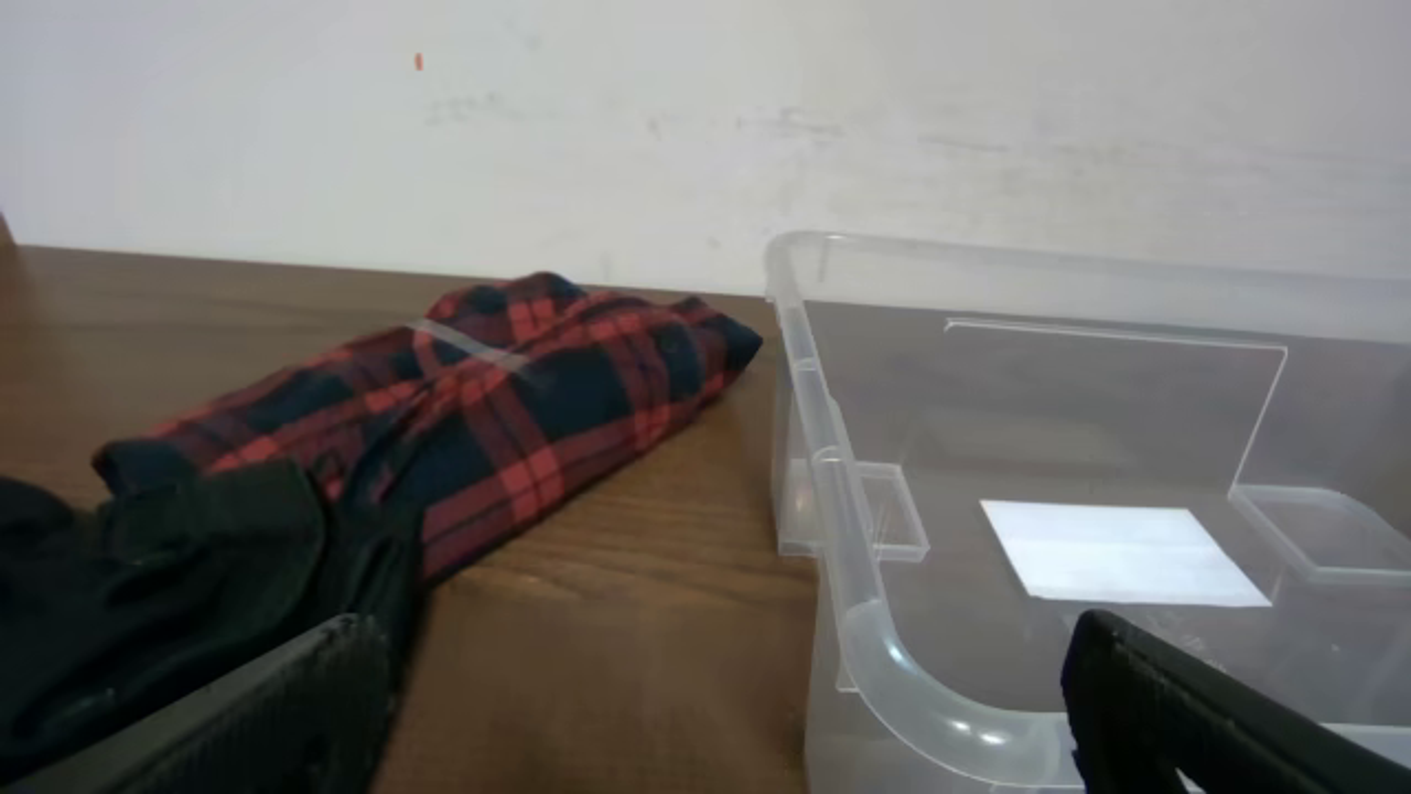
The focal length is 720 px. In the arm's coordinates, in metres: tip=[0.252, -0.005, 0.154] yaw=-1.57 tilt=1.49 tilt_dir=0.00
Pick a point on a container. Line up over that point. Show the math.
Container: pixel (1037, 382)
Going straight down, the gripper lands: below the picture
Gap right in the picture ≈ 0.187 m
Gap up in the picture ≈ 0.276 m
Picture right, in the arm's axes = (cos(yaw), sin(yaw)) = (cos(-1.57), sin(-1.57)) = (0.001, -1.000)
Picture up, in the arm's axes = (-sin(yaw), cos(yaw)) = (1.000, 0.001)
Move = gap right · picture right + gap up · picture up = 0.187 · (0.001, -1.000) + 0.276 · (1.000, 0.001) = (0.276, -0.187) m
New position = tip + move = (0.252, -0.005) + (0.276, -0.187) = (0.528, -0.192) m
Length of the move = √(0.276² + (-0.187)²) = 0.333 m
Lined up before moving (within 0.02 m)? 0.333 ≥ 0.02, so no
